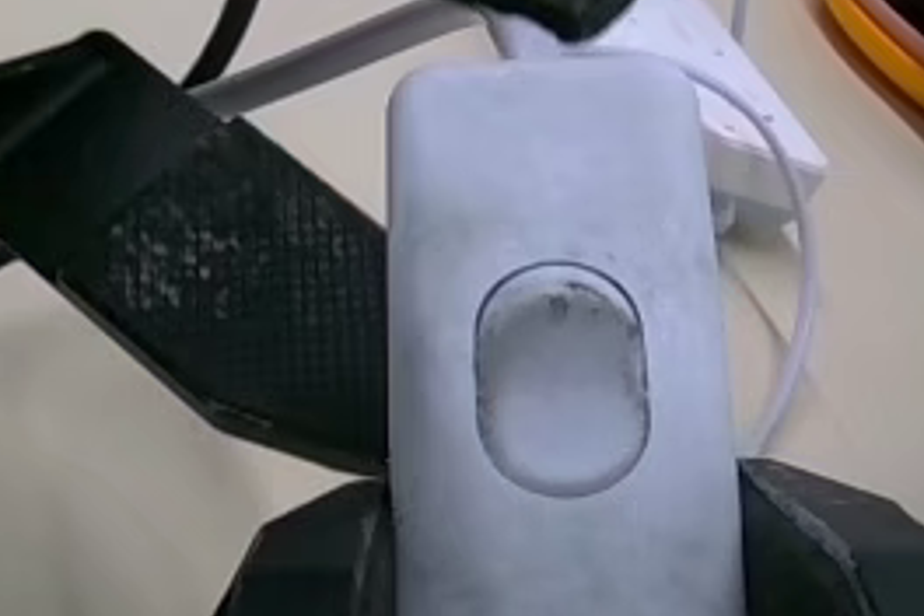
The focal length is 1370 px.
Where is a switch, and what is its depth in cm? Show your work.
Location: (551, 470)
Edges: (554, 268), (568, 495)
Size in pixels = sqrt((568 - 554)**2 + (495 - 268)**2) = 227 px
Actual size ~ 1.6 cm
Depth = focal length * actual size / size in pixels = 1370 * 1.6 / 227 = 9.7 cm
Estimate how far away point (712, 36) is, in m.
0.464
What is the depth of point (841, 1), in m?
0.603
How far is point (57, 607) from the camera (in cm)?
22.1
